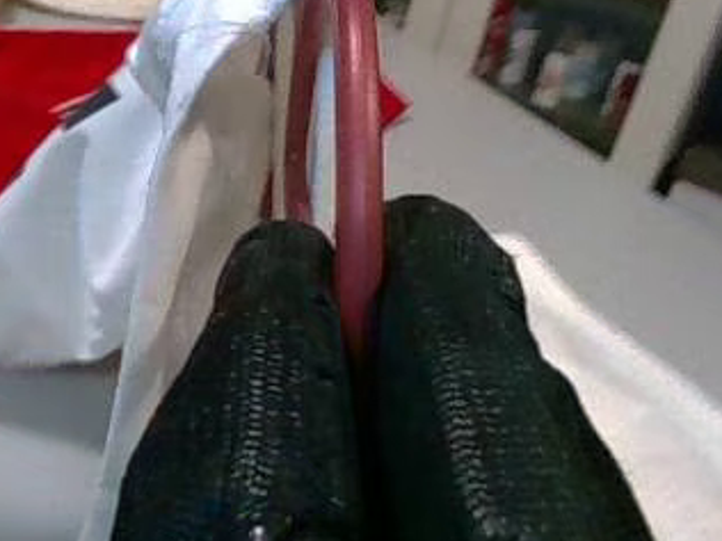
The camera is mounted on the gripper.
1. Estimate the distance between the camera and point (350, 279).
Around 83 mm.
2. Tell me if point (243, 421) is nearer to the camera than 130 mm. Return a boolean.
True
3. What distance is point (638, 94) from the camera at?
Depth: 1265 mm.
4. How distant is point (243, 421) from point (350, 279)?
It comes to 23 mm.
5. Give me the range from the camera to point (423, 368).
The depth is 69 mm.
